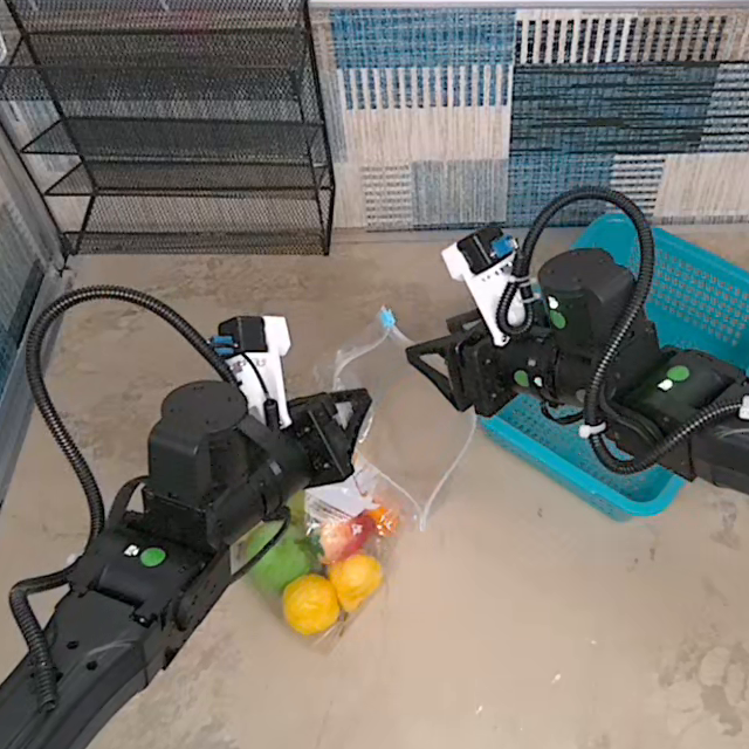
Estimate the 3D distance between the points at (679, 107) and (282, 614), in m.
0.761
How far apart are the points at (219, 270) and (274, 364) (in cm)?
54.2
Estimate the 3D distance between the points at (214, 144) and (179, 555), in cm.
69.3
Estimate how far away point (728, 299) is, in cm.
105.9
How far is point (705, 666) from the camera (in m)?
0.864
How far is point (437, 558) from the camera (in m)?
0.941
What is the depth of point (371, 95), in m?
1.101
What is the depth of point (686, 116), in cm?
113.6
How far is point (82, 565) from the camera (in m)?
0.563
